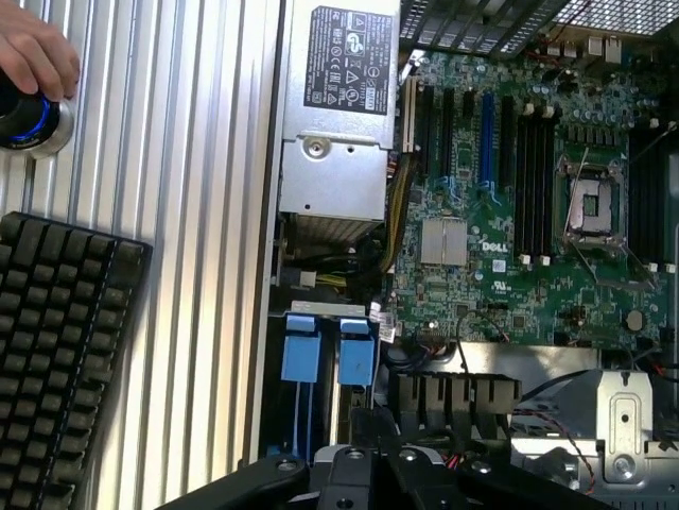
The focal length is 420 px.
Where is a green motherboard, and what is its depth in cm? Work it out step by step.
Pixel: (530, 213)
Endpoints: (527, 344), (543, 62)
Size in pixels = sqrt((543 - 527)**2 + (344 - 62)**2) = 282 px
Physical size ~ 28.0 cm
Depth = focal length * physical size / size in pixels = 420 * 28.0 / 282 = 41.7 cm
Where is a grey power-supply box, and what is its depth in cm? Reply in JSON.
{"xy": [340, 106], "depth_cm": 24.5}
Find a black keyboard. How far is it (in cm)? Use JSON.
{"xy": [64, 351], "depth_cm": 34.2}
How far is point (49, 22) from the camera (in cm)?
39.3
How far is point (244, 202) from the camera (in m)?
0.406
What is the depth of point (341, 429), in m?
0.250
